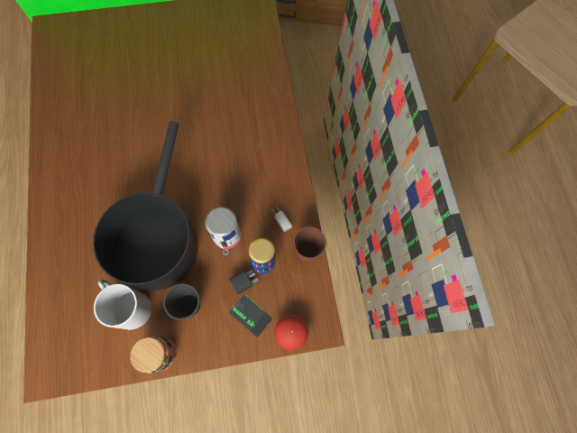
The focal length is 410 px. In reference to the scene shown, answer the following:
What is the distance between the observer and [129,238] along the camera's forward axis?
0.98 meters

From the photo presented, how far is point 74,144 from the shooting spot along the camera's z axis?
105.6cm

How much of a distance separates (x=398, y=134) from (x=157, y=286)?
701 millimetres

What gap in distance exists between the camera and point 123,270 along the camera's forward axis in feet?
3.14

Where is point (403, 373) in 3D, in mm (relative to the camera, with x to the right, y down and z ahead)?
(471, 641, 1697)

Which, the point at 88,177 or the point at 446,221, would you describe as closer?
the point at 446,221

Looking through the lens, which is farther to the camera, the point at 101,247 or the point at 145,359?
the point at 101,247

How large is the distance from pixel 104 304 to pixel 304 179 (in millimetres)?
540

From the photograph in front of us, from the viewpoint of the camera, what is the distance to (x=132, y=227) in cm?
98.8

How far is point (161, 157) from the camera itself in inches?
35.87

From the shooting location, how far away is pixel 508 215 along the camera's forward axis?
1921 millimetres

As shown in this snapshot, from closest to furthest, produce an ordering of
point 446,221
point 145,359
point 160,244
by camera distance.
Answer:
point 145,359 < point 446,221 < point 160,244

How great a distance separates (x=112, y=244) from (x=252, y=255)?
350 mm

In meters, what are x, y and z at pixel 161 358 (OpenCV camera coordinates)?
(-0.248, 0.278, 0.810)

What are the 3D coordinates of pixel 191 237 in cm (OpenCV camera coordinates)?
(-21.0, 4.6, 89.8)

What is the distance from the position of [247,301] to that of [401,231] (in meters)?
0.49

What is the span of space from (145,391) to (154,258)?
945 millimetres

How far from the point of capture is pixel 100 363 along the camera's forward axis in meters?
0.90

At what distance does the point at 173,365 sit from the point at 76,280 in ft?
0.99

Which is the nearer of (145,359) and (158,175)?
(145,359)

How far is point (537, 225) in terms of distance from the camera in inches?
75.12

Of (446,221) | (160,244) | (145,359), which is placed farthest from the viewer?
(160,244)

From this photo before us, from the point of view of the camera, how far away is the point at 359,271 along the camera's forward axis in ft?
5.81
